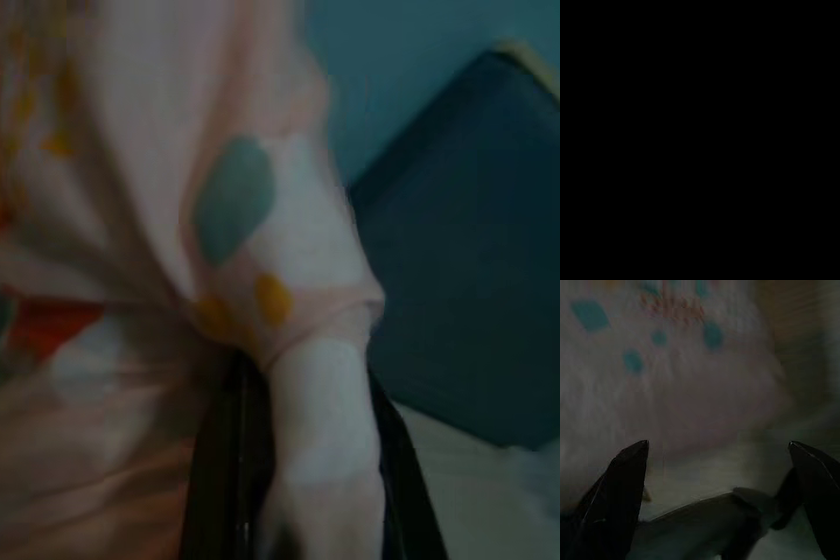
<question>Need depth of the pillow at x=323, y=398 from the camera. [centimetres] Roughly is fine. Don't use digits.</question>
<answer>Seven centimetres.</answer>
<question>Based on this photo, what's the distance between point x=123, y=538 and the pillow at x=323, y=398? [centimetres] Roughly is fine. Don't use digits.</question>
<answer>Five centimetres.</answer>
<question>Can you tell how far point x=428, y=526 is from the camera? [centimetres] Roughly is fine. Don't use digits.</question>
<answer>Seven centimetres.</answer>
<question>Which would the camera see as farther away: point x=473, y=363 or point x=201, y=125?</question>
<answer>Point x=473, y=363.</answer>
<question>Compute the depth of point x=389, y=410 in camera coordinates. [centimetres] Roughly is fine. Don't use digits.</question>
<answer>Seven centimetres.</answer>
